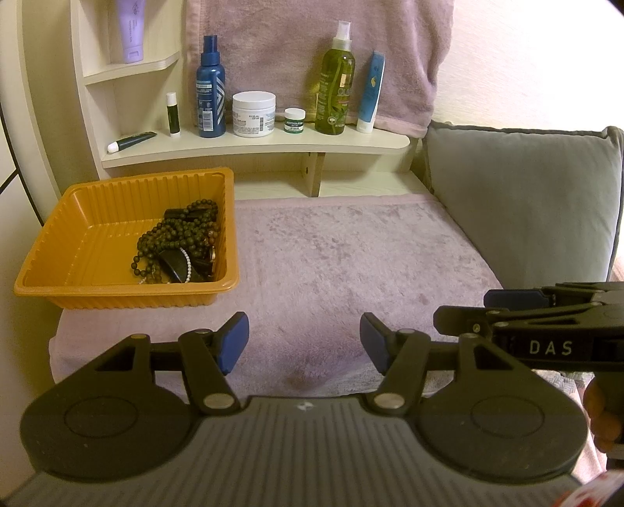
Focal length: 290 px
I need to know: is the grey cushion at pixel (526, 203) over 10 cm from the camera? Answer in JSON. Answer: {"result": true}
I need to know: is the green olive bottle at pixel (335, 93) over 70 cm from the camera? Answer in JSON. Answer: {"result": false}
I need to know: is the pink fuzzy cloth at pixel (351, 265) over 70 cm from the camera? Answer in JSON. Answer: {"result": false}
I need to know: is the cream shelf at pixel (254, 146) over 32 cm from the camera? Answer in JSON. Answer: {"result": true}
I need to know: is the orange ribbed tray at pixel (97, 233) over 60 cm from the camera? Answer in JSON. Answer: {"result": false}
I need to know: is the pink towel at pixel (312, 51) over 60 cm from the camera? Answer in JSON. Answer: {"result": false}
